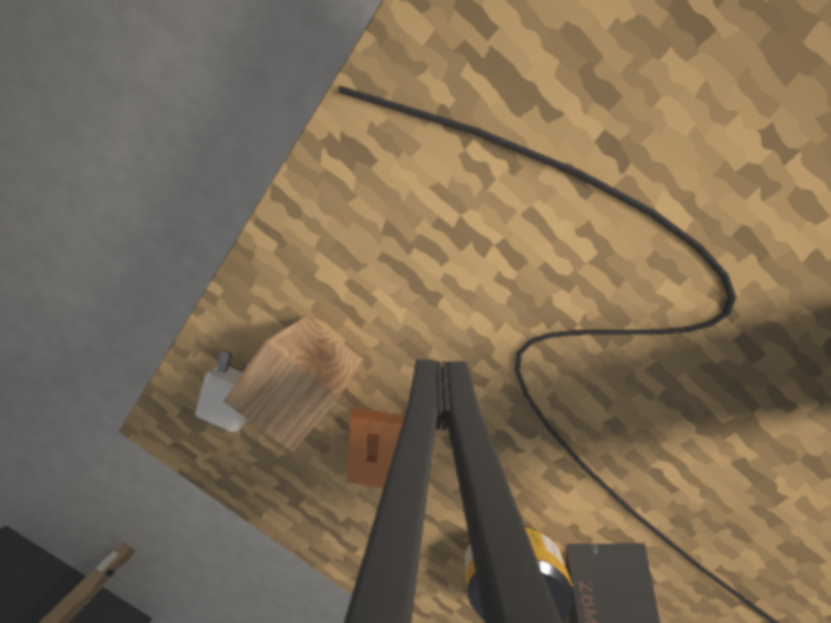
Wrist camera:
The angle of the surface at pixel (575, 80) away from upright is 90°.
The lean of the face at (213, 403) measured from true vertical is 90°.
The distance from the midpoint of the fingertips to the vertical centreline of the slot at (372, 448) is 12 cm.
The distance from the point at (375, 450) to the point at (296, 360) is 12 cm.
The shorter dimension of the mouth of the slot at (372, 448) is 1 cm.
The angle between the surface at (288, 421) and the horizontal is 0°.
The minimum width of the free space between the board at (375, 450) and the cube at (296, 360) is 2 cm.
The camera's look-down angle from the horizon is 74°.
